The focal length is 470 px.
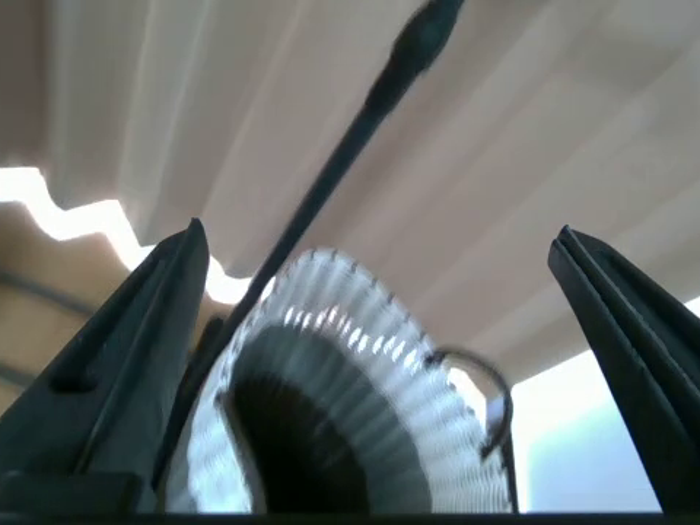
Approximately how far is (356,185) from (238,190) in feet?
0.770

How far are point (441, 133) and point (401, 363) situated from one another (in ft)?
1.261

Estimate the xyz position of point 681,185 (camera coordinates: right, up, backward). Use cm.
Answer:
(51.0, 11.8, -72.3)

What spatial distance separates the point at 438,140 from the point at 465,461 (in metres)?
0.499

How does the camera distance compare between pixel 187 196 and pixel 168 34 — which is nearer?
pixel 168 34

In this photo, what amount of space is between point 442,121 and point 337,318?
1.181 feet

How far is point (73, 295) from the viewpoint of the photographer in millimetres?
837

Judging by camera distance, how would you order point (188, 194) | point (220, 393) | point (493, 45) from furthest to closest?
point (188, 194) → point (493, 45) → point (220, 393)

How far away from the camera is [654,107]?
0.674 metres

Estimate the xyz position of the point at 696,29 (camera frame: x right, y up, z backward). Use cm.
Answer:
(44.5, 29.9, -60.4)

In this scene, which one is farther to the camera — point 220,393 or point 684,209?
point 684,209

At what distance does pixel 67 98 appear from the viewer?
76.3cm

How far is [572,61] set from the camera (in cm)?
66.5

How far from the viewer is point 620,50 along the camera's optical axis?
0.642 meters

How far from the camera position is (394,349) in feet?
2.191

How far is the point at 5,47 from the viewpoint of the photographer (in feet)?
2.262

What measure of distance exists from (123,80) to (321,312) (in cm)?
47.5

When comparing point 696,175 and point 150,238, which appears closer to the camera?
point 696,175

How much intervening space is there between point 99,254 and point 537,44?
0.823 metres

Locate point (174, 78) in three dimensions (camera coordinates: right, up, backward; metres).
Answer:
(-0.272, 0.286, -0.729)

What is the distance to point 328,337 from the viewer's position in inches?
28.47

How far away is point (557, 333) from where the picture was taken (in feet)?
3.474

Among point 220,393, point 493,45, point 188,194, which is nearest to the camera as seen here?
point 220,393
